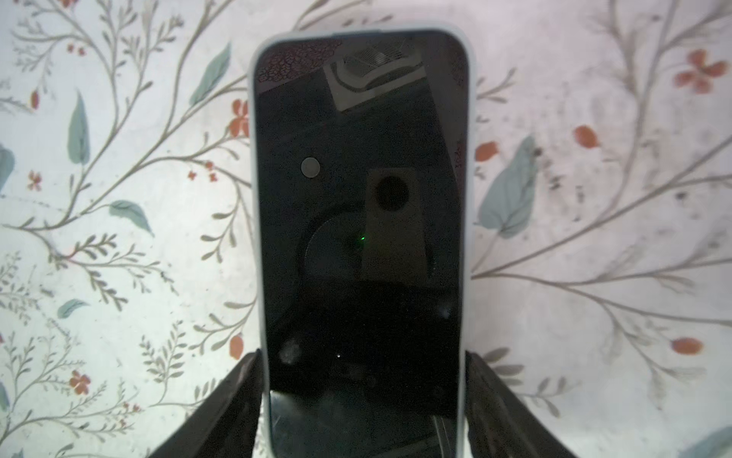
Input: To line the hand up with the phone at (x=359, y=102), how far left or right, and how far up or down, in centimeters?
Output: 0.0 left and 8.2 up
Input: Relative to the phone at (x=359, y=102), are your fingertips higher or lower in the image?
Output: lower
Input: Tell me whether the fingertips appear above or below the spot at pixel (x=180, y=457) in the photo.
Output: above
